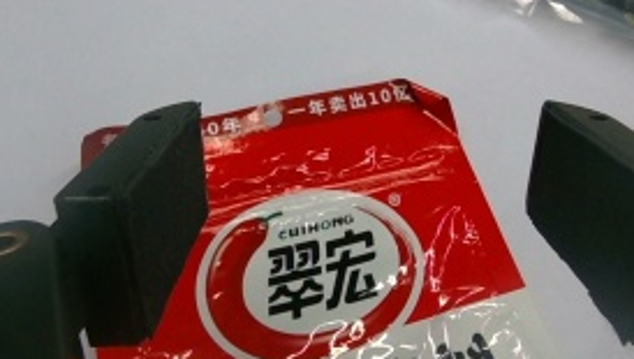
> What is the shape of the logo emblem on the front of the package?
The logo emblem is roughly oval.
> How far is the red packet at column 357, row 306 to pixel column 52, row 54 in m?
around 0.18 metres
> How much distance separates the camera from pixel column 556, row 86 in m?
around 0.25 metres
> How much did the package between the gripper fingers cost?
I can't tell what the package cost, because no price is visible in the photo.
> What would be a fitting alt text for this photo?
A shiny red and white package with Chinese writing lies on a pale surface between two black gripper fingers.
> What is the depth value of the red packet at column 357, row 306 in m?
around 0.19 metres
